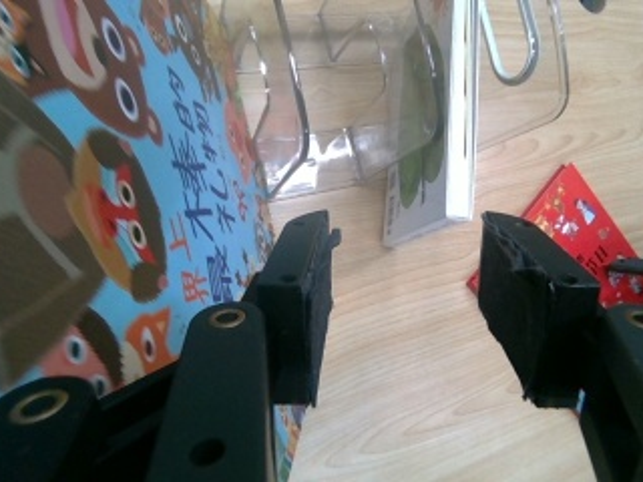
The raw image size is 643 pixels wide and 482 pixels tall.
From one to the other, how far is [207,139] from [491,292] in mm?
158

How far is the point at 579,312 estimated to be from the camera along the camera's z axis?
0.07 meters

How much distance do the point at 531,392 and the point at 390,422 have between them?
11.50 inches

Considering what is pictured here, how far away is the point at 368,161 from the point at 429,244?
0.295 ft

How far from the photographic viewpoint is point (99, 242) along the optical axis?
107mm

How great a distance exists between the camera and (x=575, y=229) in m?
0.41

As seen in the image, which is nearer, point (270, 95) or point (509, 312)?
point (509, 312)

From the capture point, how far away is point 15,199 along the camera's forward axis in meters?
0.09

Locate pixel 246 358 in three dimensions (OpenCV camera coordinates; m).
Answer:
(-0.011, 0.017, 0.065)

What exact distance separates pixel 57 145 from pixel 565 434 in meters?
0.46

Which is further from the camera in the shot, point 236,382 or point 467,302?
point 467,302

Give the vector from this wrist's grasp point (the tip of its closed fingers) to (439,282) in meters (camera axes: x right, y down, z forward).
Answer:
(0.081, 0.034, 0.260)

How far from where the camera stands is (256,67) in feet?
1.12

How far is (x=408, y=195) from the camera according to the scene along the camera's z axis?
11.60 inches

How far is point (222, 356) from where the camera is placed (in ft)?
0.21

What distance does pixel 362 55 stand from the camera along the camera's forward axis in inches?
14.56

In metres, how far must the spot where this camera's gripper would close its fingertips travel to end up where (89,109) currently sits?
0.09

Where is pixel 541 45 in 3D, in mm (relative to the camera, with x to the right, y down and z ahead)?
(136, -121, 256)

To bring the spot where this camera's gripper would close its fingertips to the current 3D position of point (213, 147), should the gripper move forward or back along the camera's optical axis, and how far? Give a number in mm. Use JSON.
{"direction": "forward", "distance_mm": 107}

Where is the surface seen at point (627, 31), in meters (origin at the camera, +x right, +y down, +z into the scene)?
(0.362, -0.249, 0.479)

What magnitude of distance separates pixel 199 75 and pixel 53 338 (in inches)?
6.84

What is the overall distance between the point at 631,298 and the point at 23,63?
1.695 feet

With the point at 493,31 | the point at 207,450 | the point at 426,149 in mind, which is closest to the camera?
the point at 207,450

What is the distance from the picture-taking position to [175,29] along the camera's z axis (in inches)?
8.08

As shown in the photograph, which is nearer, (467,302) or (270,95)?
(270,95)

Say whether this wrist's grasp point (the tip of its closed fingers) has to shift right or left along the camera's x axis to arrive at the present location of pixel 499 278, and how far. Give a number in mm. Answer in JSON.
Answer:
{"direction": "right", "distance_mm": 18}

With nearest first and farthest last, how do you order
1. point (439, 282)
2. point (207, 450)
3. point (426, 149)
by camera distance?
point (207, 450) < point (426, 149) < point (439, 282)
